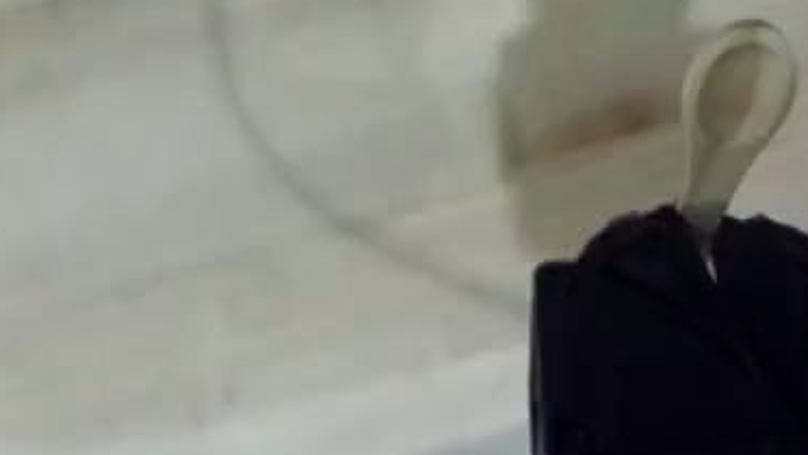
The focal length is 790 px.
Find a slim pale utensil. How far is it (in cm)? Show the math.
Position in the image: (733, 102)
Edge pixels: (681, 101), (760, 149)
Apparent span = √((760 − 681)² + (149 − 101)²) = 92 px
Actual span ≈ 2.3 cm
Distance = focal length × actual span / apparent span = 790 × 2.3 / 92 = 19.7 cm
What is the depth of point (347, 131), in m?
0.38
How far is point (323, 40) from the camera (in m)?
0.36
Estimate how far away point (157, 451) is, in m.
0.42
